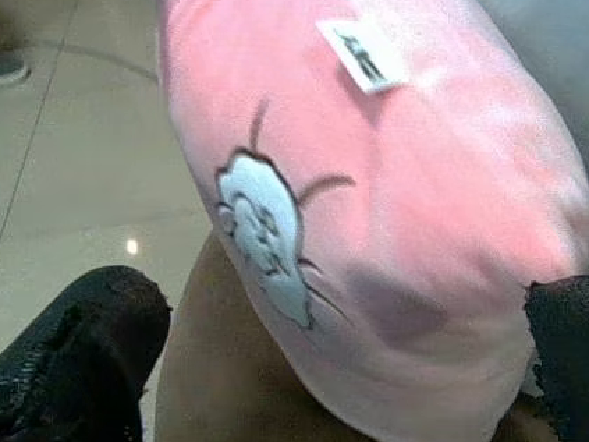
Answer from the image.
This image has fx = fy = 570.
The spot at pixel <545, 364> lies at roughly 9.5 centimeters from the camera.
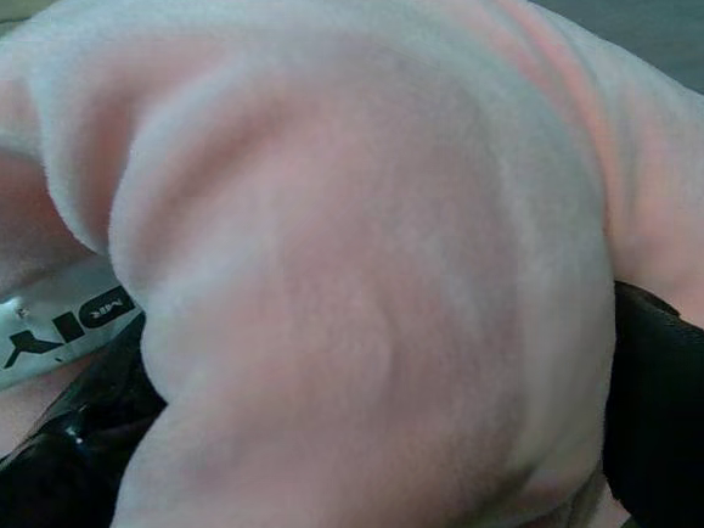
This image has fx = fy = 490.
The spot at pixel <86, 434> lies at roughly 6.4 centimeters from the camera.
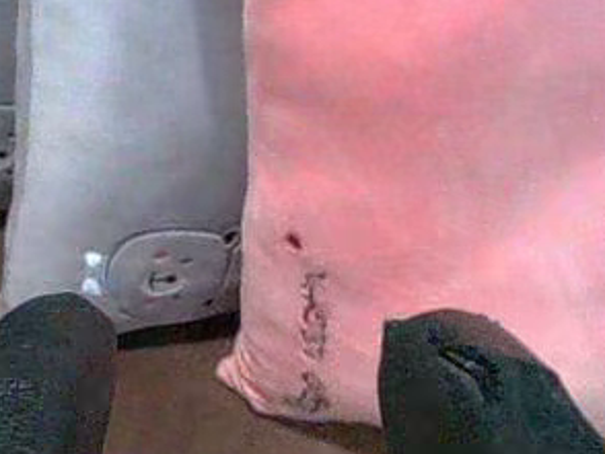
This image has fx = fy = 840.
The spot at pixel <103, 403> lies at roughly 8.7 centimeters from the camera.
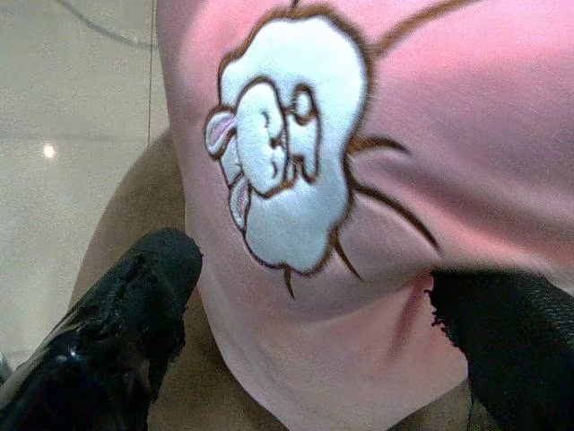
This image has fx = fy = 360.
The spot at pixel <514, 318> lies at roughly 6.8 centimeters from the camera.
